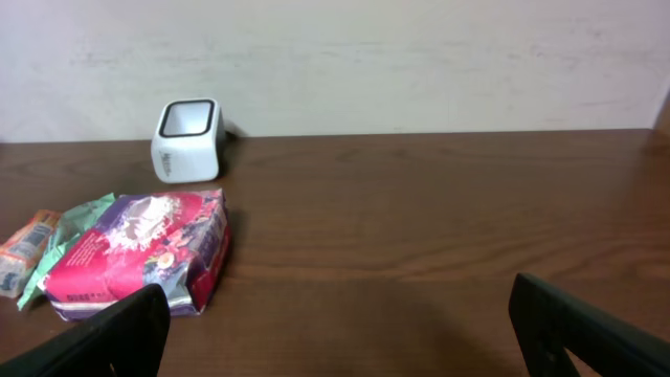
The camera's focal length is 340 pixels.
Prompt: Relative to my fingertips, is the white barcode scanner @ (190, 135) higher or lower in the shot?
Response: higher

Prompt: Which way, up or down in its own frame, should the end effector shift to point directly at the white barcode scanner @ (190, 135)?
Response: down

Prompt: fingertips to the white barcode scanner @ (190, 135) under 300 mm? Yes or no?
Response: no

